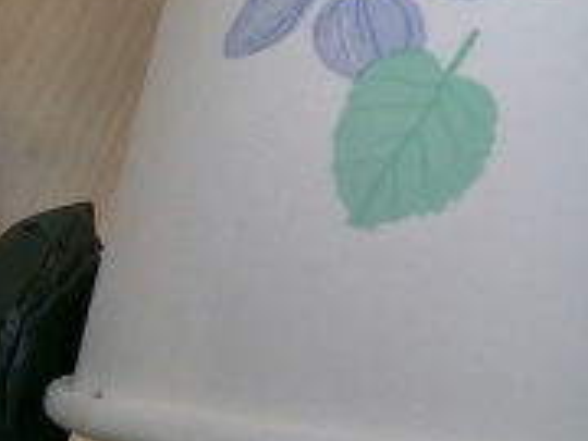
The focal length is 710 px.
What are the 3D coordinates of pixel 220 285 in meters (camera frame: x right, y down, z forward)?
(-0.005, 0.005, 0.050)

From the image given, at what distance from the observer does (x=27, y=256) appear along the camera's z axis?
0.241ft

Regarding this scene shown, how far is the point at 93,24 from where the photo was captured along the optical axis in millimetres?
262

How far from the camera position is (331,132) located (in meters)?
0.051

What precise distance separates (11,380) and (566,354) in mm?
45

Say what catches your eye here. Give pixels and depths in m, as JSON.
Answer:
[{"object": "cup", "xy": [419, 256], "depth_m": 0.049}]

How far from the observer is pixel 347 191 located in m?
0.050

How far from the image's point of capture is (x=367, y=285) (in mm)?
48

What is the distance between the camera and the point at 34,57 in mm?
248

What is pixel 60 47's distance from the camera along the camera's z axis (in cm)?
25.3

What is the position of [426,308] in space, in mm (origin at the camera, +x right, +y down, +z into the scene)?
(9, 6, 48)

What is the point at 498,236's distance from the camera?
50mm
